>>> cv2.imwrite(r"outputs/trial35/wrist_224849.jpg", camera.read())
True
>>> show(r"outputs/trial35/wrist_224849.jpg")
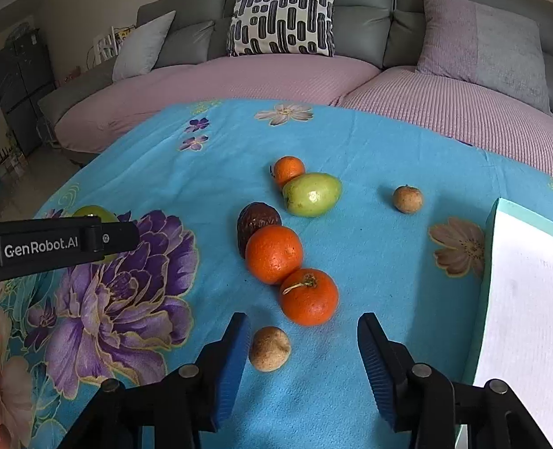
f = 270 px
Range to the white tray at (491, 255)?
13.4 cm
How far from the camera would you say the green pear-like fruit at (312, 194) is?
21.1 cm
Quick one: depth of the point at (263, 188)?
26.0 cm
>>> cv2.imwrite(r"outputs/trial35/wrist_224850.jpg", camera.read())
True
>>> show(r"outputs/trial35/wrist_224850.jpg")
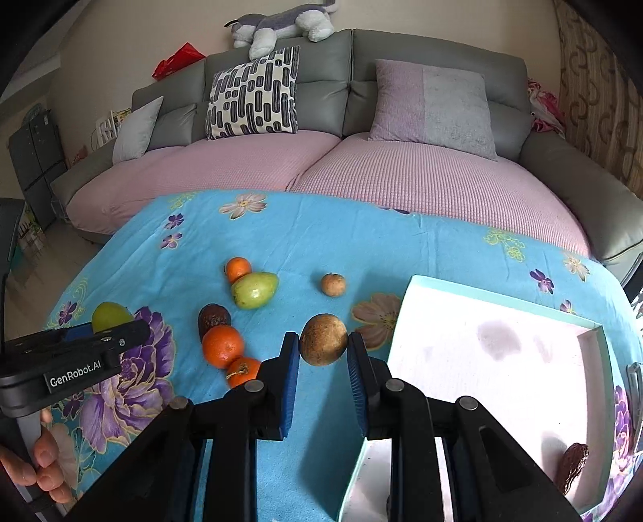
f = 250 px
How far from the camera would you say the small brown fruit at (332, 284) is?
24.7 cm
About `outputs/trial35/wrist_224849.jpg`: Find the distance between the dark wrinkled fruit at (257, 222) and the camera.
19.3 cm
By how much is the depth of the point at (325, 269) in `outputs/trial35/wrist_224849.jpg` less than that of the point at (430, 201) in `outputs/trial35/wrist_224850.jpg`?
20.9 cm
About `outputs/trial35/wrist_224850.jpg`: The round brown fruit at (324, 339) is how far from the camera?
11.0 cm
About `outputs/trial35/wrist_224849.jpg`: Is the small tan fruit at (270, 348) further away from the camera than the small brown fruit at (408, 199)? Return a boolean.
False
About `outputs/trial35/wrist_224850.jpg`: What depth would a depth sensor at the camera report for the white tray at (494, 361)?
18.0 cm
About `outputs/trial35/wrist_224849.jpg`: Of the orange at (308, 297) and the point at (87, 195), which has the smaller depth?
The orange at (308, 297)
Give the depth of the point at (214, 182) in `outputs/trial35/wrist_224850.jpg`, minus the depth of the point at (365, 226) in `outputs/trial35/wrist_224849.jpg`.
31.0 cm
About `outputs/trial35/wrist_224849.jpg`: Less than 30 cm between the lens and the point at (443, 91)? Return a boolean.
False
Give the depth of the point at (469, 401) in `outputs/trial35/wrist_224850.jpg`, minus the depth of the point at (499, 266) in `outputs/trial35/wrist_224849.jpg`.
-9.4 cm
